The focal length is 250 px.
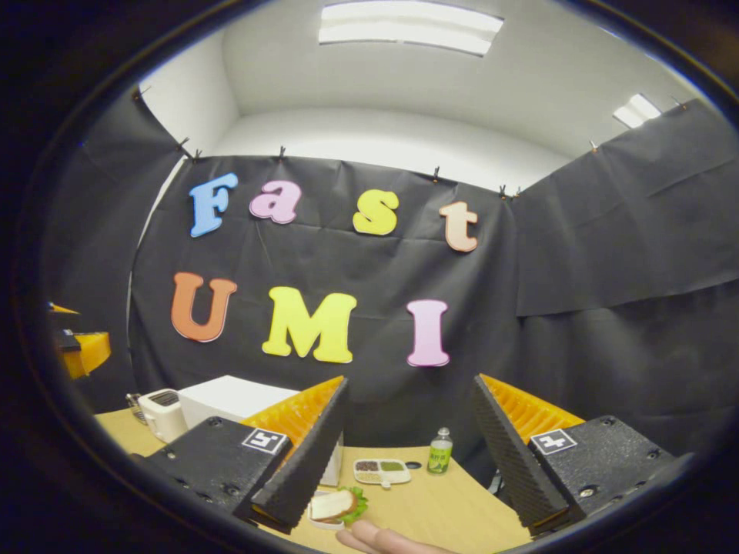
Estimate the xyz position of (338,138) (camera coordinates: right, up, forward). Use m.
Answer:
(-0.266, 1.127, 1.511)

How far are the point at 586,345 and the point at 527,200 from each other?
2.805ft

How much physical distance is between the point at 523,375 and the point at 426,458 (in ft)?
1.756

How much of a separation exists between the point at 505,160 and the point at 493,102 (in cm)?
66.5

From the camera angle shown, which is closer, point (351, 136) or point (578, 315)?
point (578, 315)

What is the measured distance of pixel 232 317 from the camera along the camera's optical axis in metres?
0.887

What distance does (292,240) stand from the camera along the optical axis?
0.994 m

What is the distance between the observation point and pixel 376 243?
1.020 metres

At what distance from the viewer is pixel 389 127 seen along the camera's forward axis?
5.226ft

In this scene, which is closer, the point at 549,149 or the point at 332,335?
the point at 332,335

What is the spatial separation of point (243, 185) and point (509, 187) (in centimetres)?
143.2

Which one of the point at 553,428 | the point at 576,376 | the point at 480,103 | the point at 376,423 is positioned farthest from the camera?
the point at 480,103

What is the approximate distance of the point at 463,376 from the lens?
87.1cm

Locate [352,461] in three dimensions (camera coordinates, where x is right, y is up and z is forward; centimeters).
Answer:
(-8.9, -67.7, 58.5)

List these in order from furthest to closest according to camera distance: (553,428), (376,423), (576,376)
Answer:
(376,423) > (576,376) > (553,428)

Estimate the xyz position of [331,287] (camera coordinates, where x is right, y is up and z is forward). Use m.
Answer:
(-0.152, -0.046, 0.963)

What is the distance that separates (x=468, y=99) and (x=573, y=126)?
43.83 inches

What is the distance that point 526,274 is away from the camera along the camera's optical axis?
3.014 feet

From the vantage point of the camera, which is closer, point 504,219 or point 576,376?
point 576,376

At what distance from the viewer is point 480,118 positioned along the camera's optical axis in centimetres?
164.9

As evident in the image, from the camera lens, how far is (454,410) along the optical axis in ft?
2.701

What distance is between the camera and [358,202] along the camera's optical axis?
1059mm

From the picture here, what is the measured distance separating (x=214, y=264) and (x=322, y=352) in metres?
0.639
